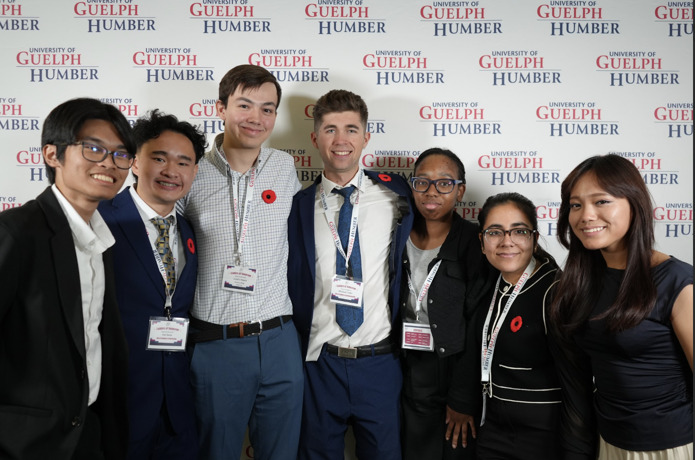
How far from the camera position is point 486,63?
121 inches

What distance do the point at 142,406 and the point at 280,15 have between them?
248 centimetres

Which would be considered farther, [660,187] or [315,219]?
[660,187]

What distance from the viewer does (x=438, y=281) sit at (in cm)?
241

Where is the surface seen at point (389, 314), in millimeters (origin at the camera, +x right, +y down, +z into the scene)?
(238, 472, 2541)

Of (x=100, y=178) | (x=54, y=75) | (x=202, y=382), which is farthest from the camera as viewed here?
(x=54, y=75)

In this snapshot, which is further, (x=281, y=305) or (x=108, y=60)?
(x=108, y=60)

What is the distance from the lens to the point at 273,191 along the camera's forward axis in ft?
8.16

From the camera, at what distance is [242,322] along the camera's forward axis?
228 cm

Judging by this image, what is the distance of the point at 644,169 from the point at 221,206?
2.82 metres

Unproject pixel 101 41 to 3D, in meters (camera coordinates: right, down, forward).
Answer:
(-1.64, -1.25, 3.01)

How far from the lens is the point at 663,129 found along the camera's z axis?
3090 millimetres

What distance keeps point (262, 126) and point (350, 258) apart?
0.85 m

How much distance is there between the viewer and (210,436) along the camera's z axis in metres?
2.27

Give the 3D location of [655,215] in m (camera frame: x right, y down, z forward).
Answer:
(2.14, -0.10, 3.14)

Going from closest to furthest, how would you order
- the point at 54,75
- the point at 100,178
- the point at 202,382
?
the point at 100,178, the point at 202,382, the point at 54,75

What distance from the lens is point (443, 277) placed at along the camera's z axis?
2414 mm

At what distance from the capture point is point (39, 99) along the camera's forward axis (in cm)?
303

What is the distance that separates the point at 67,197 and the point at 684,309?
2.23 meters

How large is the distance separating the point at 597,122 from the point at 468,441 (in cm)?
225

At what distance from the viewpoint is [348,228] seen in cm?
251

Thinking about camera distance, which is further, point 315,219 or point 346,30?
point 346,30

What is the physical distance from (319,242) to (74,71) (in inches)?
81.4
